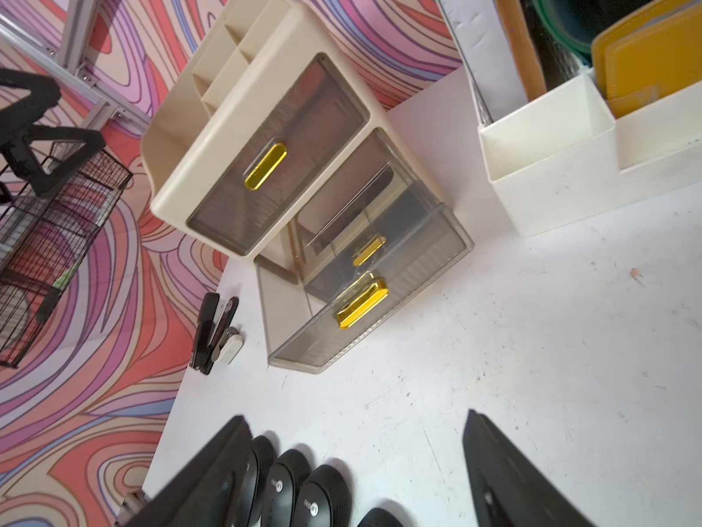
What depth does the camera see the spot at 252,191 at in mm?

Approx. 298 mm

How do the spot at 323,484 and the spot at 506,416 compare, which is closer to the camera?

The spot at 506,416

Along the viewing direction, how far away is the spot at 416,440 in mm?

Approx. 285 mm

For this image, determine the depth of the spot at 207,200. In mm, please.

Approx. 292 mm

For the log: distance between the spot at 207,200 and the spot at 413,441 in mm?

Approx. 297 mm

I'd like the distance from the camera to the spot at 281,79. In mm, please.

Approx. 245 mm

